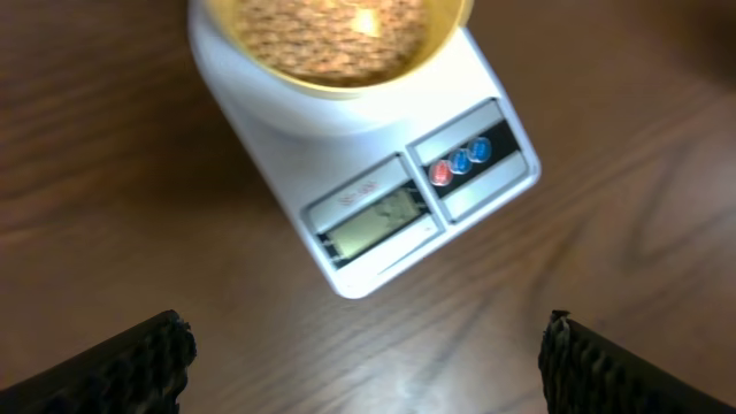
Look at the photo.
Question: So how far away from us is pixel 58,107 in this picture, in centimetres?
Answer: ~21.2 cm

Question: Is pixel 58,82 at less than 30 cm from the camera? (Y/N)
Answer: Y

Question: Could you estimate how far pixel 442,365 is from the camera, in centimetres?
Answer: ~23.7 cm

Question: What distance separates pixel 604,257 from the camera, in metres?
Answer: ~0.262 m

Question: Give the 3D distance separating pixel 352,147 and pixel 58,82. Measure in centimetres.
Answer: ~17.4 cm

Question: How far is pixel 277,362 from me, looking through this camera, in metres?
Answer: ~0.221 m

